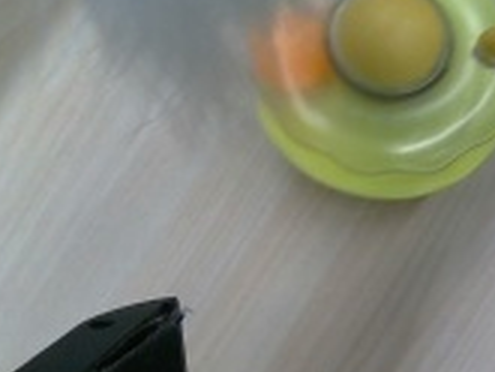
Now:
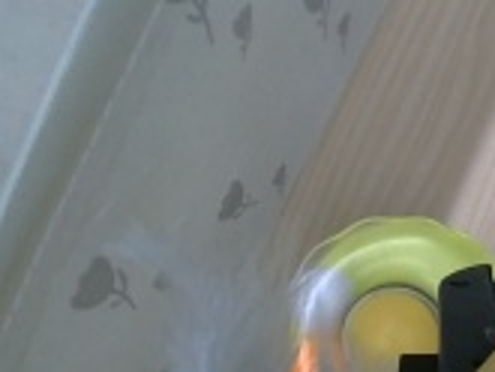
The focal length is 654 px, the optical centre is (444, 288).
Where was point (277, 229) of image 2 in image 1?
out of view
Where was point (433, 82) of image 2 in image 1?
out of view
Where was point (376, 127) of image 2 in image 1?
out of view
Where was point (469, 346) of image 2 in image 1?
on the gripper
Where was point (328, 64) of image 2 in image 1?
out of view
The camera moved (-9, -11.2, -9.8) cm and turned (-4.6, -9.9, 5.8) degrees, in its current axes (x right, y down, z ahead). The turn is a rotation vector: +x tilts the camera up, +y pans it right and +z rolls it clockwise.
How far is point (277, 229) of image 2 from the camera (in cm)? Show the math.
Match in image 1: out of view, so can't triangulate
Depth ≈ 34.7 cm
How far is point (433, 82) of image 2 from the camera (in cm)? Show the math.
Match in image 1: out of view, so can't triangulate
Depth ≈ 34.8 cm
